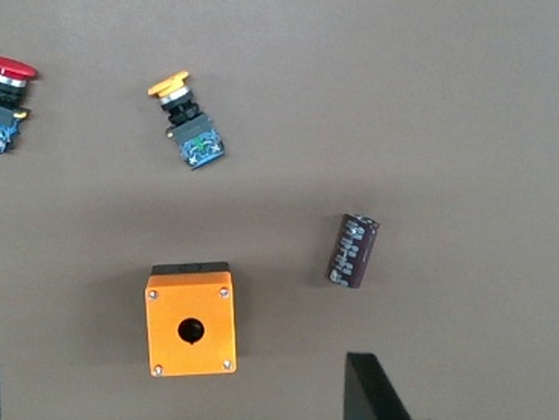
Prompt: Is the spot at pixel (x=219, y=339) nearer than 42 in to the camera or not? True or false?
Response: true

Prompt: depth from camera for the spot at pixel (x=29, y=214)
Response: The spot at pixel (x=29, y=214) sits about 52.0 cm away.

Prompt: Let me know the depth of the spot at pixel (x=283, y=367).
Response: 58.0 cm.

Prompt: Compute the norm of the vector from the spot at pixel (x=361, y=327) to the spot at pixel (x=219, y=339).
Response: ~15.0 cm

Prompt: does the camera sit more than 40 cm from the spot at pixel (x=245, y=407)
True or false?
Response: true

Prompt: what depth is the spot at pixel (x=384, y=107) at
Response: Depth: 53.8 cm.

